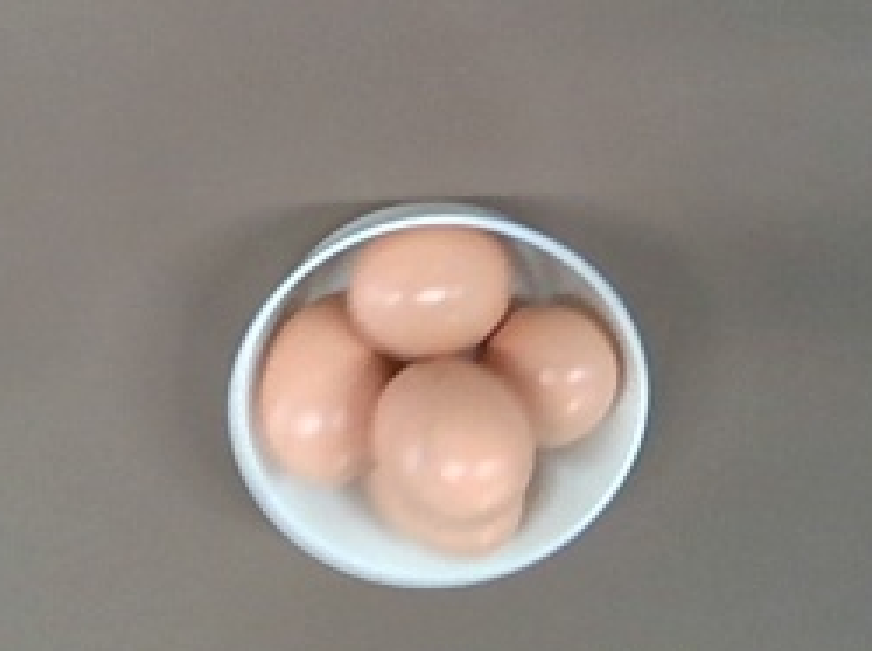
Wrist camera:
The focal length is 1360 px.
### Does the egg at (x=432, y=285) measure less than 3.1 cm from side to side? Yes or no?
no

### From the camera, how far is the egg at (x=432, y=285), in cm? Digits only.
38.1

